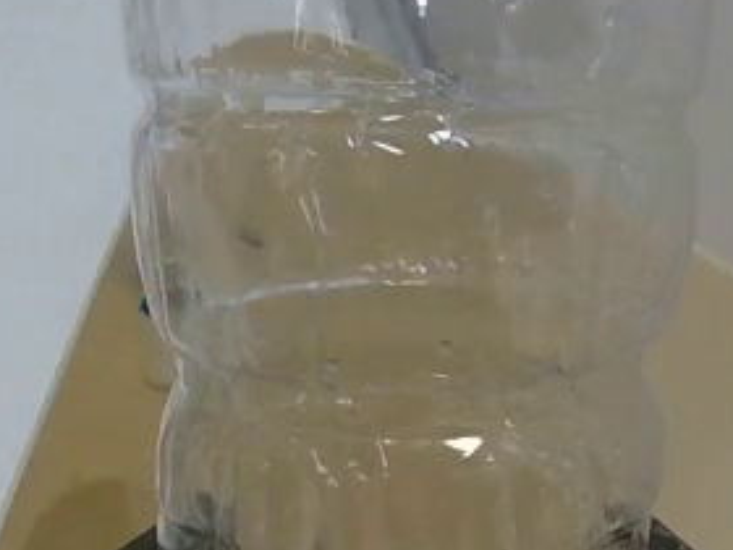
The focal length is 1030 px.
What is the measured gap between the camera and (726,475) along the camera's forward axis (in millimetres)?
298

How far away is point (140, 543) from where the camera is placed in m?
0.125

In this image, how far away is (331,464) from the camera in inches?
4.89

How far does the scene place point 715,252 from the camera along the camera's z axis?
1.641 ft

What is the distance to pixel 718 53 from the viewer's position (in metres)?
0.486

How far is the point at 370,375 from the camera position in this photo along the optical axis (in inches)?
5.12

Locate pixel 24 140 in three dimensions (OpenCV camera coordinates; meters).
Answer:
(-0.161, -0.062, 0.514)

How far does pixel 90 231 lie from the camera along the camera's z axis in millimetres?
506

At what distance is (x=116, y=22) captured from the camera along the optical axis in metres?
0.571

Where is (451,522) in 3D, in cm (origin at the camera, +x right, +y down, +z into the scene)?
(1.0, 3.0, 12.2)

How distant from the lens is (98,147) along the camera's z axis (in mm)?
529

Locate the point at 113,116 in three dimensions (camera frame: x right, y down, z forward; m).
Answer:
(-0.126, -0.078, 0.542)
